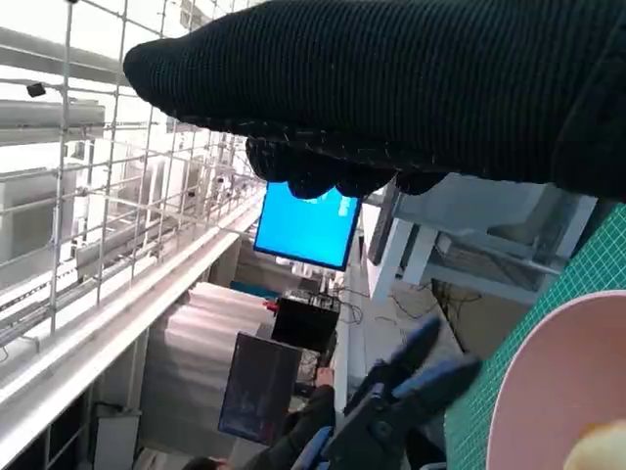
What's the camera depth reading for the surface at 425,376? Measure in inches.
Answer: roughly 7.8 inches
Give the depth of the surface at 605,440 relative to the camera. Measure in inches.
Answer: roughly 8.9 inches
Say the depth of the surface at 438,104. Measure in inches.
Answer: roughly 2.4 inches
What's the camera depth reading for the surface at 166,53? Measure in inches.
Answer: roughly 3.0 inches
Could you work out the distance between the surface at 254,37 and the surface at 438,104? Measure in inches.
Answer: roughly 1.3 inches
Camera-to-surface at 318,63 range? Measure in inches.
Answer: roughly 2.6 inches
